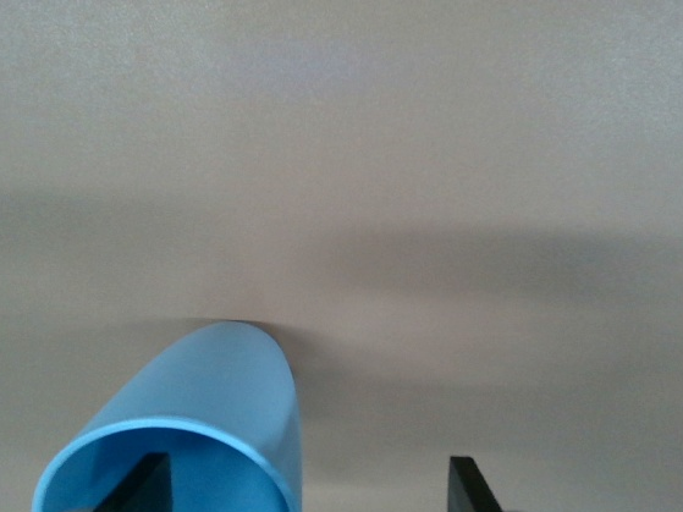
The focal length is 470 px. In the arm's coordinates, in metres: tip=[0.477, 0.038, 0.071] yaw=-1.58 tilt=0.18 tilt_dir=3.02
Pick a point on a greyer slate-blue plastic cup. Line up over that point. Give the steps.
Greyer slate-blue plastic cup: at (213, 403)
Going straight down, the gripper lands at: (314, 467)
Gap right in the image ≈ -0.028 m
Gap up in the image ≈ 0.033 m
Image right, in the arm's axes = (cos(yaw), sin(yaw)) = (cos(-1.58), sin(-1.58)) = (-0.009, -1.000)
Image up, in the arm's axes = (-sin(yaw), cos(yaw)) = (1.000, -0.009)
Move = gap right × image right + gap up × image up = -0.028 × (-0.009, -1.000) + 0.033 × (1.000, -0.009) = (0.033, 0.028) m
New position = tip + move = (0.477, 0.038) + (0.033, 0.028) = (0.510, 0.066) m
Distance to move = √(0.033² + 0.028²) = 0.043 m
Lined up already (within 0.02 m)? 0.043 ≥ 0.02, so no
